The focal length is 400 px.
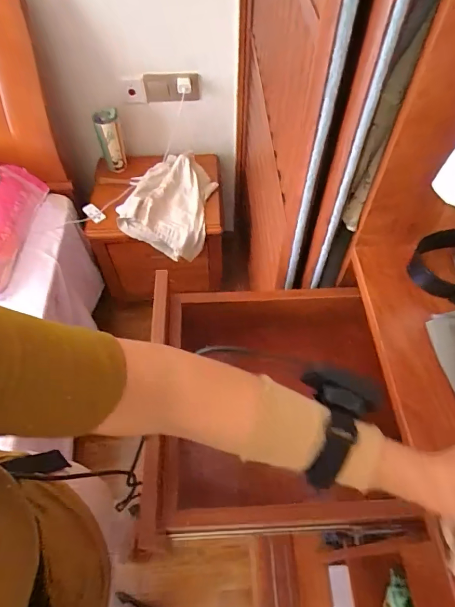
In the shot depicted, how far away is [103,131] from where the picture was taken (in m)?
1.074

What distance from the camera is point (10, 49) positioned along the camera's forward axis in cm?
80.3

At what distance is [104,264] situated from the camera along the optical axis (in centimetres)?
122.4

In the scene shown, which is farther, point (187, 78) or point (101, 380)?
point (187, 78)

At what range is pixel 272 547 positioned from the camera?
1.072 meters

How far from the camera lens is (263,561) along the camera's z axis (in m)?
1.070

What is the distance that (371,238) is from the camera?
1.713 feet

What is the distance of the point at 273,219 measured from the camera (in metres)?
1.284

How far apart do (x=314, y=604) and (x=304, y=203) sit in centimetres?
97.6

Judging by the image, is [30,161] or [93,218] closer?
[30,161]

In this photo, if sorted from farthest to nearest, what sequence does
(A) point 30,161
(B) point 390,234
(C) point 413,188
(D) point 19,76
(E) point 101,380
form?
1. (A) point 30,161
2. (D) point 19,76
3. (B) point 390,234
4. (C) point 413,188
5. (E) point 101,380

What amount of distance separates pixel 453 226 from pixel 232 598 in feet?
3.473

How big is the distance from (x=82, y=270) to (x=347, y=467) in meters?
1.057

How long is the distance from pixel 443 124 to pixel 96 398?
405mm

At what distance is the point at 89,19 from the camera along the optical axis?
99.8 centimetres

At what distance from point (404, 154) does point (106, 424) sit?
0.393 meters

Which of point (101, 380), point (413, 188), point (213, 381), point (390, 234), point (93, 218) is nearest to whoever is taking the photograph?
point (101, 380)

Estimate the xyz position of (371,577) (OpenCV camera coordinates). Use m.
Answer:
(0.283, 0.539, 0.787)

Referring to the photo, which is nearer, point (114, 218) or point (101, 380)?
point (101, 380)

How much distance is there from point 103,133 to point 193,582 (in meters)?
1.238

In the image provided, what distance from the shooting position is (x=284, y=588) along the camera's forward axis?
102.0 centimetres

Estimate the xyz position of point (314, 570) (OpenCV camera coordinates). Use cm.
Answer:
(21.8, 66.9, 100.4)

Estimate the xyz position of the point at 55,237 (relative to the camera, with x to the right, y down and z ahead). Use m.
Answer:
(-0.446, -0.172, 1.039)
